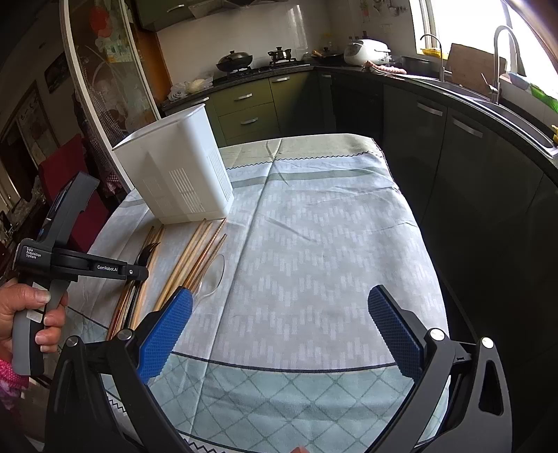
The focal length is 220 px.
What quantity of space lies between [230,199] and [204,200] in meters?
0.049

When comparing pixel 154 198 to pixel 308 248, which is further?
pixel 154 198

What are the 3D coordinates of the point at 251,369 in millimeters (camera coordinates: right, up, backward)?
(-24, -126, -159)

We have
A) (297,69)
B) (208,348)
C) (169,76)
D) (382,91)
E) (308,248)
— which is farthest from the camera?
(169,76)

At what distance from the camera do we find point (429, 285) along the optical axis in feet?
0.589

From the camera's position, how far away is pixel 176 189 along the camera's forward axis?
0.884 ft

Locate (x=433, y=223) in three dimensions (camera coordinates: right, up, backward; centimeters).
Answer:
(68.3, 1.7, -77.4)

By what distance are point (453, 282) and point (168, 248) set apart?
1.029 meters

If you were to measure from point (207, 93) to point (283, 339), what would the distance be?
175.8 cm

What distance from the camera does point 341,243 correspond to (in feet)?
0.785

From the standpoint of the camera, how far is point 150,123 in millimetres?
1202

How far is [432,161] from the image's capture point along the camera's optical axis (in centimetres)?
66.7

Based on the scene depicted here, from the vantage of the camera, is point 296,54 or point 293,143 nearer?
point 293,143

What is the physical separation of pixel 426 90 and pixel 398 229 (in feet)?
2.304

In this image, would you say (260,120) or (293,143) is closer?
(293,143)

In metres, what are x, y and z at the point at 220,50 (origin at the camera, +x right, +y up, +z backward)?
(-0.566, 1.712, -1.520)

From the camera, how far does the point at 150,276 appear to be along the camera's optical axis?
257mm

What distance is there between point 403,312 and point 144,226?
0.405 meters

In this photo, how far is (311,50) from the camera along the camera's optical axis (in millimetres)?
1655

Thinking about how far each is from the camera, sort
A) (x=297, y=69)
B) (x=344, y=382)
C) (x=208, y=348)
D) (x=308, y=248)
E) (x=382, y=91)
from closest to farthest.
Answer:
(x=344, y=382) < (x=208, y=348) < (x=308, y=248) < (x=382, y=91) < (x=297, y=69)

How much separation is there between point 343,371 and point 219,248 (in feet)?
0.667

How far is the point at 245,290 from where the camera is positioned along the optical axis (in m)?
0.219

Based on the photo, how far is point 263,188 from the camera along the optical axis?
1.138 feet
